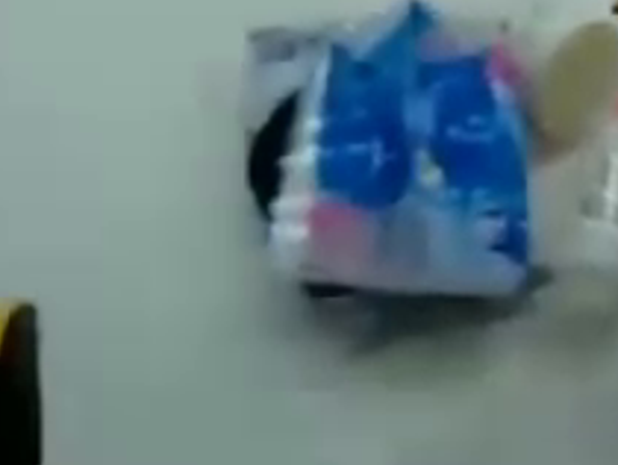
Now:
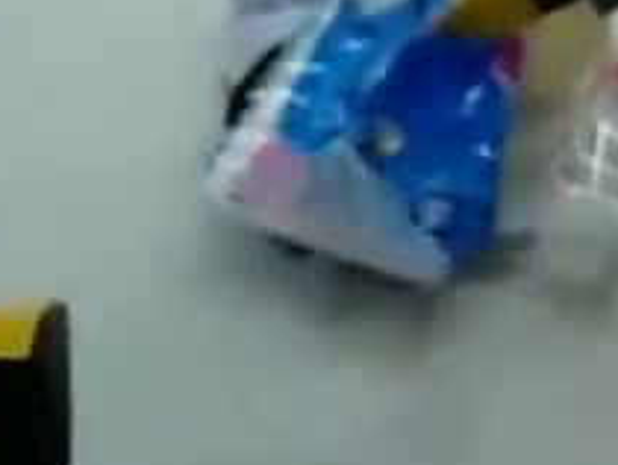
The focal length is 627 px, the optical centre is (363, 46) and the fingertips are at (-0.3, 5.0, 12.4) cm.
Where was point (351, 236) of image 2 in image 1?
[371, 275]
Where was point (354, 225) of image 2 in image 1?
[374, 264]
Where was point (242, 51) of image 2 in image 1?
[262, 98]
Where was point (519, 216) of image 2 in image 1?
[539, 250]
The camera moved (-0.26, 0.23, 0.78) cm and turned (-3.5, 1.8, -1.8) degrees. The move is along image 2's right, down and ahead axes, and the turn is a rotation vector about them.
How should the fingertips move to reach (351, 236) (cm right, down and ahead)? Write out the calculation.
Same point in image 1: (371, 275)
Lens distortion: small
Without the rotation = (371, 275) rotated by (3.5, -1.8, 1.8) degrees = (345, 232)
Parallax in x = 345 - 351 = -6 px, too small to triangulate
Depth by eye ~ 21.9 cm
Right of the camera ~ -0.4 cm
Down from the camera ~ 6.9 cm
From the fingertips = (right, down, depth) - fingertips = (-0.4, 6.9, 21.9) - (-0.3, 5.0, 12.4) = (-0.1, 1.9, 9.5) cm
Would the fingertips close on that exact spot? no
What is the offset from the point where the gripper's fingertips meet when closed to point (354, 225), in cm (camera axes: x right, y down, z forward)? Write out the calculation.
Same point in image 1: (374, 264)
Lens distortion: small
Without the rotation = (374, 264) rotated by (3.5, -1.8, 1.8) degrees = (348, 222)
Parallax in x = 348 - 354 = -6 px, too small to triangulate
Depth by eye ~ 21.8 cm
Right of the camera ~ -0.3 cm
Down from the camera ~ 6.4 cm
From the fingertips = (right, down, depth) - fingertips = (-0.3, 6.4, 21.8) - (-0.3, 5.0, 12.4) = (0.0, 1.4, 9.4) cm
Would the fingertips close on that exact spot? no
